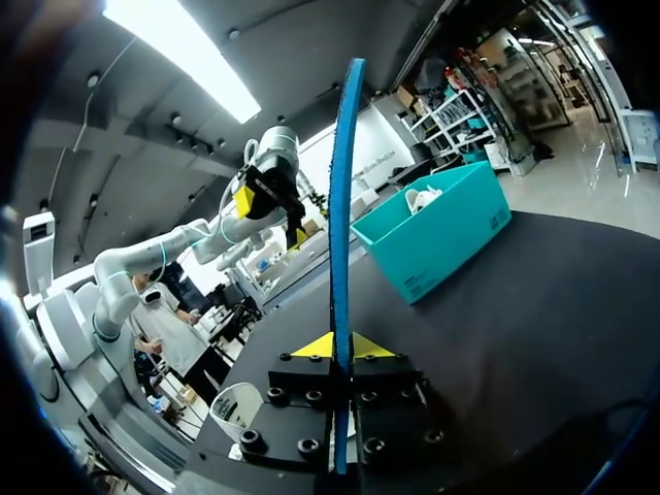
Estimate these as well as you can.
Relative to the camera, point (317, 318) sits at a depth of 0.6 m.
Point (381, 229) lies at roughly 0.7 m from the camera.
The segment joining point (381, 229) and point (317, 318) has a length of 0.4 m.
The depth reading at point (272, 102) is 3.3 m.
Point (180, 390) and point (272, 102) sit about 5.7 m from each other.
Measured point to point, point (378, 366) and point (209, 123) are 4.0 m apart.
